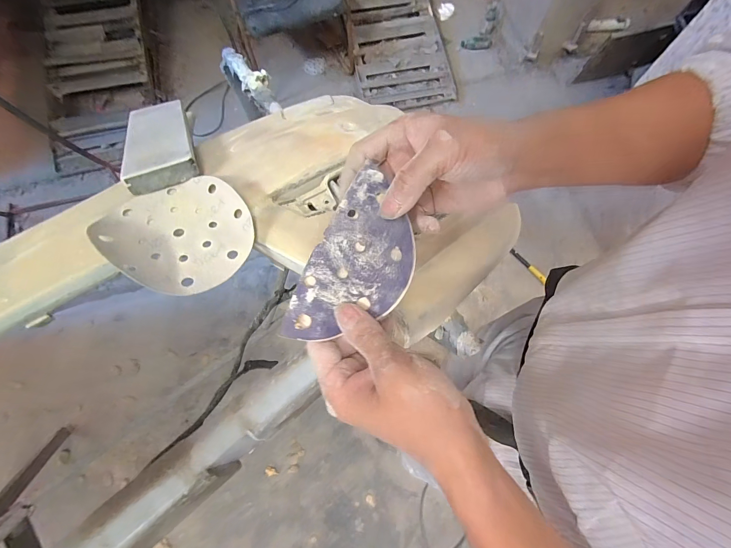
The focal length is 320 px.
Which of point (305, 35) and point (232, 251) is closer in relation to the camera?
point (232, 251)

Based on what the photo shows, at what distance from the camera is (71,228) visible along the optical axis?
321 mm

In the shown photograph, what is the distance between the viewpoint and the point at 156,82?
1.726 metres

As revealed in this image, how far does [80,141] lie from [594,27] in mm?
2862

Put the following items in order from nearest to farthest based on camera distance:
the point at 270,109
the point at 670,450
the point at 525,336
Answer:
the point at 670,450
the point at 525,336
the point at 270,109

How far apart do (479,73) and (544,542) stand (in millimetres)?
2105

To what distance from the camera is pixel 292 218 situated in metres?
0.358

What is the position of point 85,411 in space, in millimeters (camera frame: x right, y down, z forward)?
(-1097, 539, 1269)

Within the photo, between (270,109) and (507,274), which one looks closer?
(270,109)

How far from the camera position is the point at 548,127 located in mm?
244

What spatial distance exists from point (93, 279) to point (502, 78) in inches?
82.37

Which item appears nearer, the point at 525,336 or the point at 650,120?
the point at 650,120

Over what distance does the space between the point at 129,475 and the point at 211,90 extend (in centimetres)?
181.9

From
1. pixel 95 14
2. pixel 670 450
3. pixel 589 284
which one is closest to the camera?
pixel 670 450

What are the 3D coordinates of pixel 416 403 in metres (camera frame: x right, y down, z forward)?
(0.030, 0.077, 0.192)

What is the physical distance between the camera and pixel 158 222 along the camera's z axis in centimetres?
32.3

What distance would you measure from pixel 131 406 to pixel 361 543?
99.3cm

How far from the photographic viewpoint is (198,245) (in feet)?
1.026

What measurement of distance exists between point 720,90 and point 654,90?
1.58 inches

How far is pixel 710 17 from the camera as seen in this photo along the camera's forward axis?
36.21 inches

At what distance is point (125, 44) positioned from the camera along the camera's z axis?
171.9 cm

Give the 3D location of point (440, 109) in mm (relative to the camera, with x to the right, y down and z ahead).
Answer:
(406, -888, 1752)

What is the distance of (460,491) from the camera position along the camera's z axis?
195 millimetres
